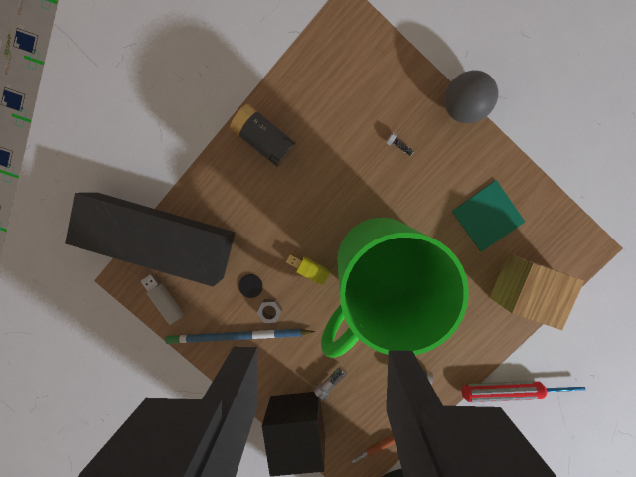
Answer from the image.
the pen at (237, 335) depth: 349 mm
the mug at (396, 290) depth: 341 mm
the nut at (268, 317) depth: 347 mm
